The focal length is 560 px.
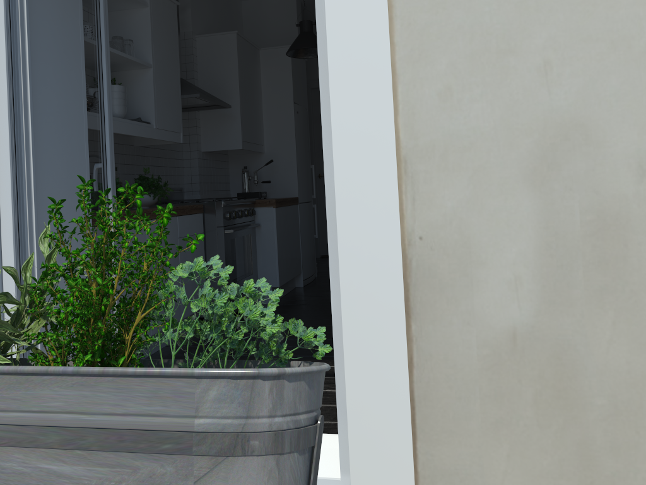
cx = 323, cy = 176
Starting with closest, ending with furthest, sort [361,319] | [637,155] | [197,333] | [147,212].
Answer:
[197,333]
[637,155]
[361,319]
[147,212]

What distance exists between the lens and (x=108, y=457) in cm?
50

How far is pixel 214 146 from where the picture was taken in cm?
492

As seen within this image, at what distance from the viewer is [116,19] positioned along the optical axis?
3.74 metres

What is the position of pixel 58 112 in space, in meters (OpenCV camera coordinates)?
(-5.16, -1.24, 10.84)

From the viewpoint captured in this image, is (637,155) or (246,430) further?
(637,155)

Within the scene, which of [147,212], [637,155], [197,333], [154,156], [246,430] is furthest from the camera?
[154,156]

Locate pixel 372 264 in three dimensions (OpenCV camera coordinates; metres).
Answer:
(0.14, 0.25, 1.54)

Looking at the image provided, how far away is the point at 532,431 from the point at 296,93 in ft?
15.0

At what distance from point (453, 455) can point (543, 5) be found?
1.14 m

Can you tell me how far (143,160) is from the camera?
13.9 ft

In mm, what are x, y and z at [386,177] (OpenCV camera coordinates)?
(175, 4, 1531)

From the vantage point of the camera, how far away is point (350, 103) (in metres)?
1.55

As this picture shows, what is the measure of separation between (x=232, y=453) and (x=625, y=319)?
45.8 inches

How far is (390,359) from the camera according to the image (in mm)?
1523

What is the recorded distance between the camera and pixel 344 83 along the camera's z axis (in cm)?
156

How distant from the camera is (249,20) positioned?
6228 millimetres

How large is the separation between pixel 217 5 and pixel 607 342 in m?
5.01

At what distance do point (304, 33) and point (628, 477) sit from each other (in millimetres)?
4106

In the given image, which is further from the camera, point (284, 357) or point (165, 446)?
point (284, 357)

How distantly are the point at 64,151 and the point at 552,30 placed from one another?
423 inches

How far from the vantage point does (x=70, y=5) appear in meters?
11.0

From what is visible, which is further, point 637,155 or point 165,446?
point 637,155
